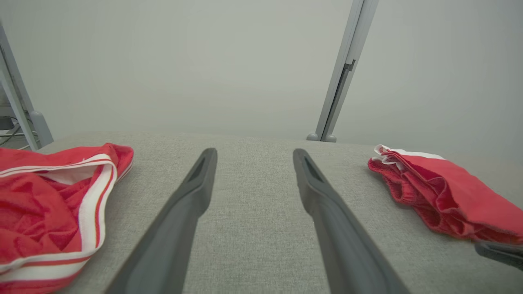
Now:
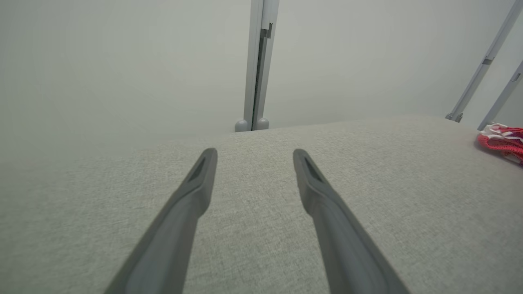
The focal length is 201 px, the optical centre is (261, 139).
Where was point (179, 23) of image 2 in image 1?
[285, 56]
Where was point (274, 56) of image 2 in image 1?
[352, 85]
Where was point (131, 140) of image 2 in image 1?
[230, 134]
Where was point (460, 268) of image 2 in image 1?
[466, 245]
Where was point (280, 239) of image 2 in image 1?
[352, 200]
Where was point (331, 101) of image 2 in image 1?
[398, 129]
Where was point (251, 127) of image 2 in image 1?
[320, 140]
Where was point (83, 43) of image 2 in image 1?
[220, 64]
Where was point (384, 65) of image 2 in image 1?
[459, 103]
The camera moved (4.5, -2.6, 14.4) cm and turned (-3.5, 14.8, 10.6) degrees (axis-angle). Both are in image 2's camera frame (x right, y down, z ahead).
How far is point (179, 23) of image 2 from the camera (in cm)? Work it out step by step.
In image 1: (285, 56)
Lens distortion: small
Corrected for the turn = (285, 56) rotated by (3.5, -14.8, -10.6) degrees = (215, 42)
Shift in x = 215 - 179 = 36 px
Pixels from centre = 215 - 261 = -46 px
Depth = (focal length · move right - pixels from centre · move ahead) / shift = (201 · 4.5 - (-46) · 14.4) / 36 = (904.5 - (-662.4)) / 36 = 1566.9 / 36 = 43.5 cm
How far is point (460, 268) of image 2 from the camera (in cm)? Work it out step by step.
In image 1: (466, 245)
Lens distortion: too large to triangulate
Depth ≈ 13.7 cm
